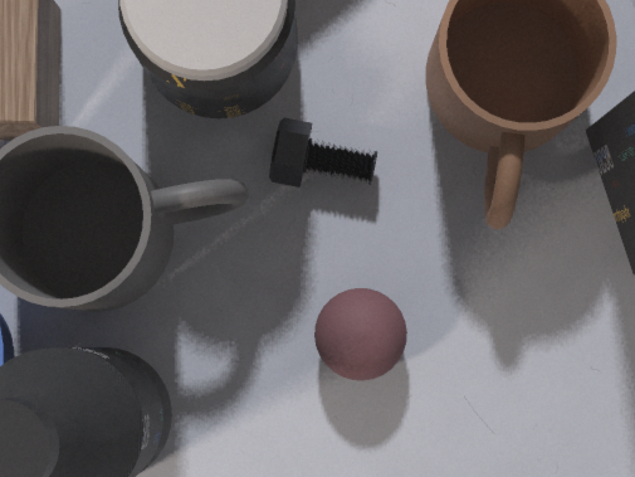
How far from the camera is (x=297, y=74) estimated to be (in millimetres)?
715

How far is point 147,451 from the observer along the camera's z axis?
2.035 feet

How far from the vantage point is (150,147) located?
28.06 inches

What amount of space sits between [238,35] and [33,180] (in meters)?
0.13

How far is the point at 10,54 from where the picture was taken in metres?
0.66

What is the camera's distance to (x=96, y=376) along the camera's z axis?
0.56 m

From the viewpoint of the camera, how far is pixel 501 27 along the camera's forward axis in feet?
2.34

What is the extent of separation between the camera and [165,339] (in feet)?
2.32

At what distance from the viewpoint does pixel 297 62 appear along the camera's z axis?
2.346 feet

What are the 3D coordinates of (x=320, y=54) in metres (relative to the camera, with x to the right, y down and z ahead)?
(0.001, -0.082, 0.715)

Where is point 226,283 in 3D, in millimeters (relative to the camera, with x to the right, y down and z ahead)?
(-40, 20, 709)

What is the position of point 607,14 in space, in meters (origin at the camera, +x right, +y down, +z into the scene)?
(0.115, -0.088, 0.634)

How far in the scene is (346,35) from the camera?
71.6 centimetres
